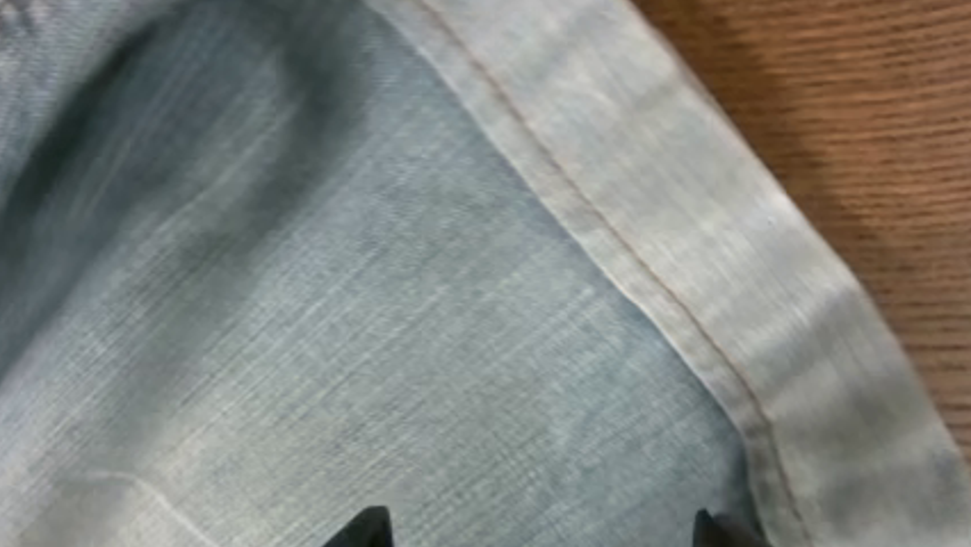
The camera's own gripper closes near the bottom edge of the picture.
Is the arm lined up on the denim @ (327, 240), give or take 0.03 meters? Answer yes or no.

no

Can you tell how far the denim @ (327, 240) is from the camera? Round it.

0.16 meters

